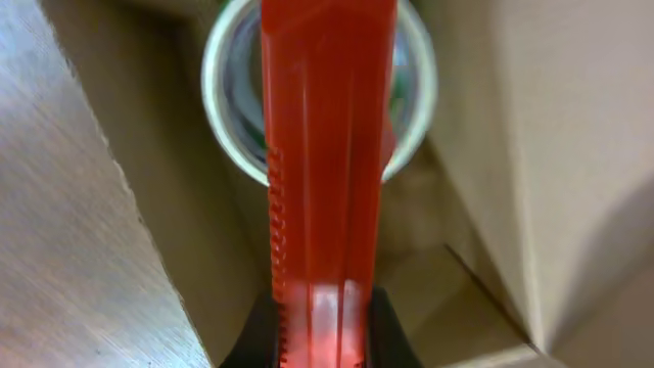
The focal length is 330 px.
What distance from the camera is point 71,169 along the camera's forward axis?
0.701 ft

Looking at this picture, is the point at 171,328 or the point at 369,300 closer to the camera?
the point at 369,300

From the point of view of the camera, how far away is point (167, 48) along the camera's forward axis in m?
0.191

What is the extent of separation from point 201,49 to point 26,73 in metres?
0.107

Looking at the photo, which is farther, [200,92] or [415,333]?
[200,92]

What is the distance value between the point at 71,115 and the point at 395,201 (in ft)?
0.704

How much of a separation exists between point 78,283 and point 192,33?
0.194 m

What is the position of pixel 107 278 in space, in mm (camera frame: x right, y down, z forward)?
(-155, 69, 236)

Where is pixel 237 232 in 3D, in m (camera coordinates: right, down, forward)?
(-0.057, 0.033, 0.218)

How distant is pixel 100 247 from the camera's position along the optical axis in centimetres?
23.0

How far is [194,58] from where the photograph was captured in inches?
7.74

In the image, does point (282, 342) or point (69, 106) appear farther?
point (69, 106)

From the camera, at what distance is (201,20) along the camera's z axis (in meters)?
0.191

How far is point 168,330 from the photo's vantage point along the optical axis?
250mm

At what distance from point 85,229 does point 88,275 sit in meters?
0.036

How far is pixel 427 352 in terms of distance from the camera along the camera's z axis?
161 mm

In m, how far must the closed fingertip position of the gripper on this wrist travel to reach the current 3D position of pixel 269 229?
0.137

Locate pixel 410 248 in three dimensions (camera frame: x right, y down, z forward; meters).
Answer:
(0.061, 0.047, 0.235)

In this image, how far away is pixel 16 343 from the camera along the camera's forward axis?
9.87 inches

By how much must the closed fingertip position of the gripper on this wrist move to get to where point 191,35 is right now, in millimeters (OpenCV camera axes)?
(-77, -121, 98)

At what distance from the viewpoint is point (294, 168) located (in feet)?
0.213

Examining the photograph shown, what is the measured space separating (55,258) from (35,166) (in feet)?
0.218

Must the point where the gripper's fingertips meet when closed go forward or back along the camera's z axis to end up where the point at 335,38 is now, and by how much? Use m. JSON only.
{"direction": "back", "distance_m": 0.038}

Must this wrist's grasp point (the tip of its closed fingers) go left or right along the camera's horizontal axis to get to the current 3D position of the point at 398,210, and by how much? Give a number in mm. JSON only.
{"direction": "right", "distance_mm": 51}

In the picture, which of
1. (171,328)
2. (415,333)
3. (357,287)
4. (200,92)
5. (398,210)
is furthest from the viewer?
(171,328)

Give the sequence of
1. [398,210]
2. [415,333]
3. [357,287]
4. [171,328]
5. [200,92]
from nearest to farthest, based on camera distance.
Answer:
[357,287] < [415,333] < [200,92] < [398,210] < [171,328]
